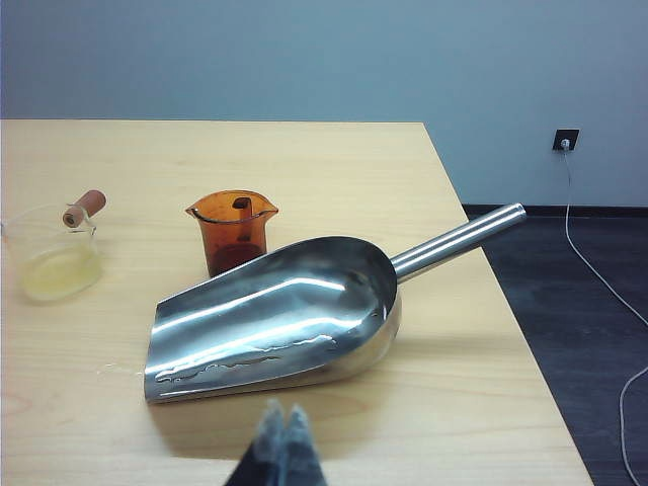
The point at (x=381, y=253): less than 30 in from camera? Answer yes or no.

yes

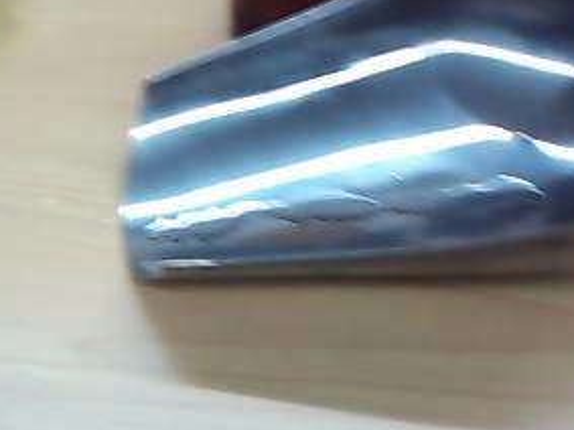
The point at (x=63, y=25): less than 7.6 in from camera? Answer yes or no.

no

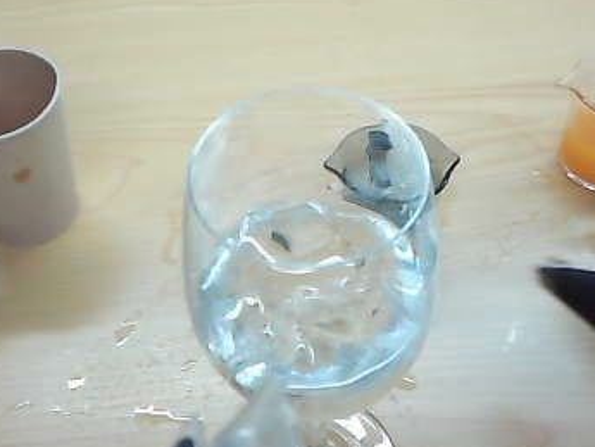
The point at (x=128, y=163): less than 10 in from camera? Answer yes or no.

no

